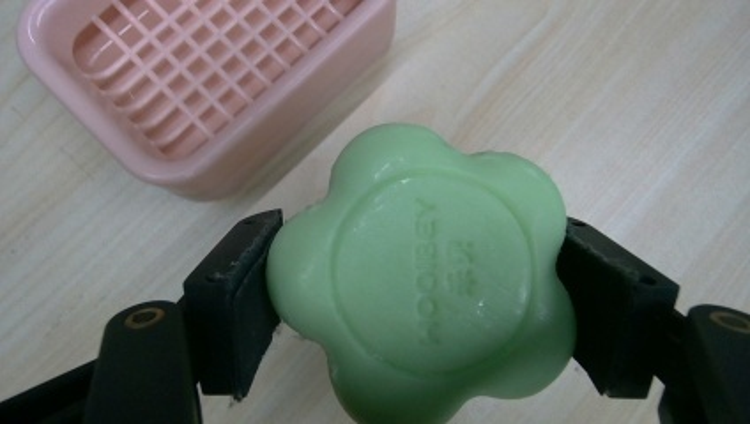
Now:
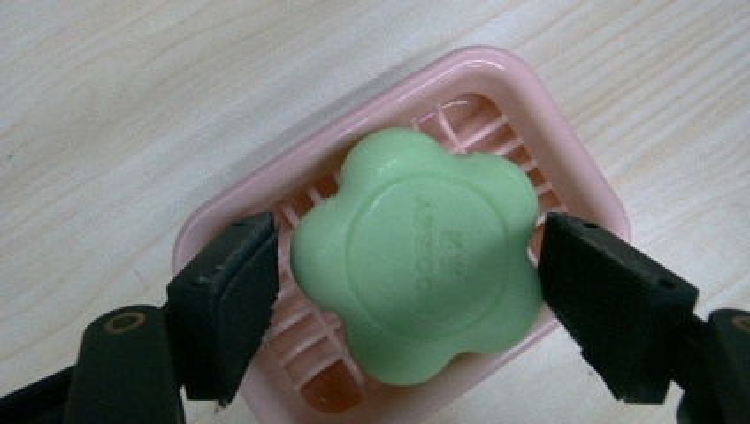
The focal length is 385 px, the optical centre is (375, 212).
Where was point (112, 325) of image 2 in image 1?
on the gripper
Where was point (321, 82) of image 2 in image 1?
out of view
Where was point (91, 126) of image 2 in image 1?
out of view
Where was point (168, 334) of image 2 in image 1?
on the gripper
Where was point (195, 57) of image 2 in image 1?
out of view
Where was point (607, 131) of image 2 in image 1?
out of view
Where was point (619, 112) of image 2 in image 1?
out of view
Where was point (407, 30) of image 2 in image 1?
out of view
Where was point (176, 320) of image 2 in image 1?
on the gripper
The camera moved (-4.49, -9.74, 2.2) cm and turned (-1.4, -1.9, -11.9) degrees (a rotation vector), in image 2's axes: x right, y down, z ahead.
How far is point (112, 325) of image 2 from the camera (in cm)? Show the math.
Same point in image 1: it moves with the camera, so can't triangulate
Depth ≈ 6.3 cm
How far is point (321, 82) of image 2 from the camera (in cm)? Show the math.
Same point in image 1: out of view, so can't triangulate
Depth ≈ 14.3 cm
